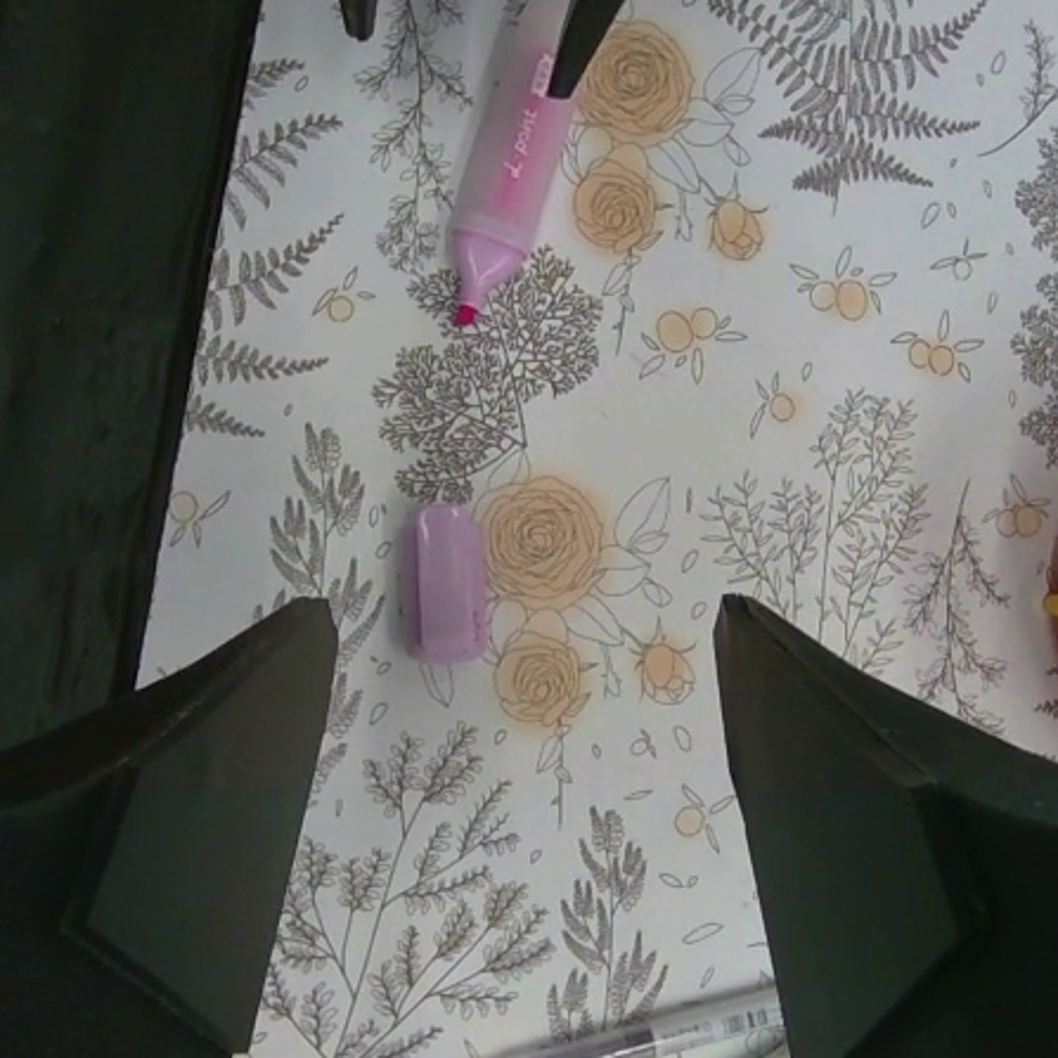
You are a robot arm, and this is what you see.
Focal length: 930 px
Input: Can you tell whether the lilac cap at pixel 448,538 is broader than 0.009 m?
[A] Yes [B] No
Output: A
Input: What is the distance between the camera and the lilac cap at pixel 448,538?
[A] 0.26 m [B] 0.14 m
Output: A
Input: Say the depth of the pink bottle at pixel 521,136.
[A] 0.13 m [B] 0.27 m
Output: B
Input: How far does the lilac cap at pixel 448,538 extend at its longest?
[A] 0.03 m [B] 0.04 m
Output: B
